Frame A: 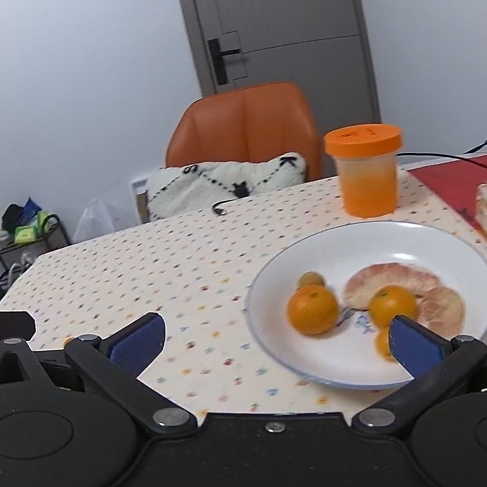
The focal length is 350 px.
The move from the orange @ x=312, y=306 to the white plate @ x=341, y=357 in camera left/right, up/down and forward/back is 2.2 centimeters right, 3.9 centimeters down and 1.3 centimeters back.
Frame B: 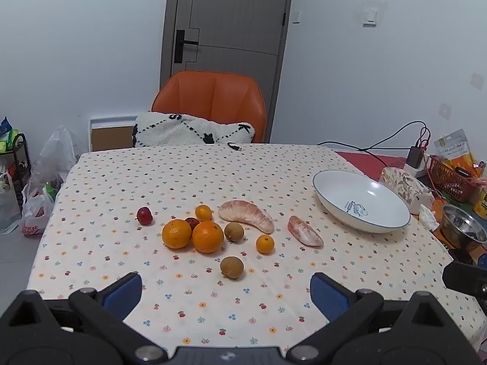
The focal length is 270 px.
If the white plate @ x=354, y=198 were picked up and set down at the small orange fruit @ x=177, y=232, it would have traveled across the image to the left.
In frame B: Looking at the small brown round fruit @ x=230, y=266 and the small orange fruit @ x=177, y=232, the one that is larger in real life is the small orange fruit.
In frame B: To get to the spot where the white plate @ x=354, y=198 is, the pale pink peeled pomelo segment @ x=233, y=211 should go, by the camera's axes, 25.6 centimeters right, 2.8 centimeters up and 9.9 centimeters forward.
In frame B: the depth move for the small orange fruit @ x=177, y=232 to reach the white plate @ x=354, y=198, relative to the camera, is farther
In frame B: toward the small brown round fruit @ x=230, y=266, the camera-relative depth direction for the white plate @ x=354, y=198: closer
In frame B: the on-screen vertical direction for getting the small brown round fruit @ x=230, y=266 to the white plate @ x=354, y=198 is up
